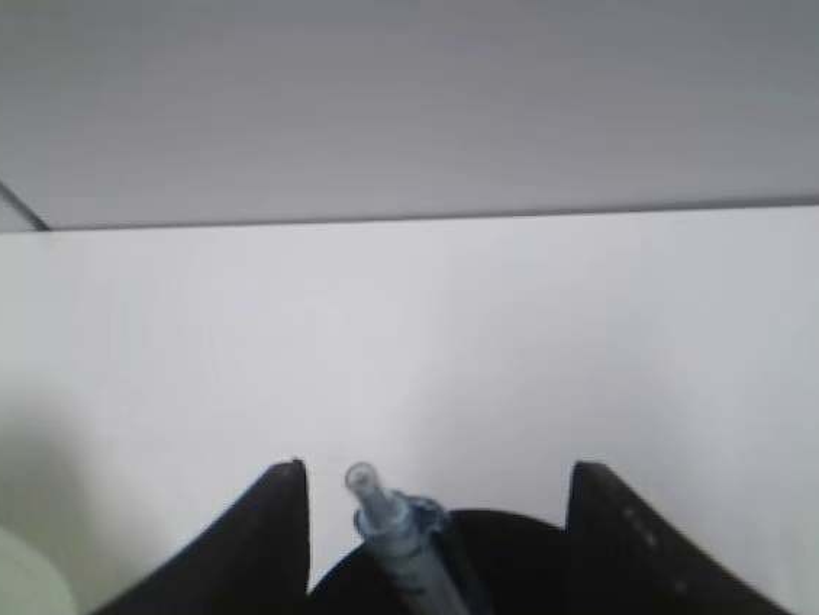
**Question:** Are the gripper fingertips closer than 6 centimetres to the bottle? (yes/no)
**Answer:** no

